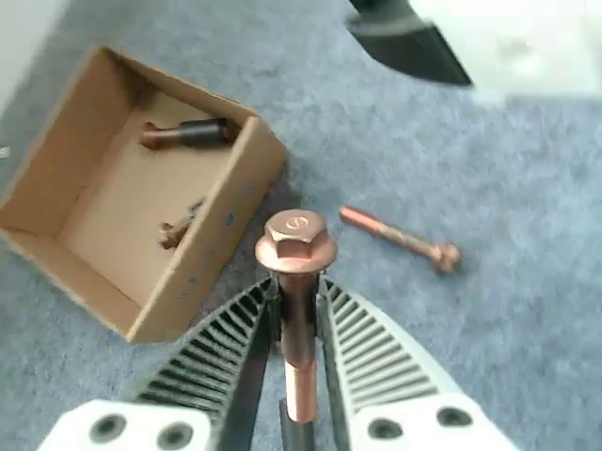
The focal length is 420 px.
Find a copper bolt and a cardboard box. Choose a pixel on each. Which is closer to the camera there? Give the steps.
Copper bolt: pixel (444, 254), depth ≈ 23.8 cm
Cardboard box: pixel (88, 201), depth ≈ 33.6 cm
Depths: 23.8 < 33.6
Closer: copper bolt
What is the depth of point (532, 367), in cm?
22.1
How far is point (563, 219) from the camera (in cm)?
23.3
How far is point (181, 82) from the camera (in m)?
0.274
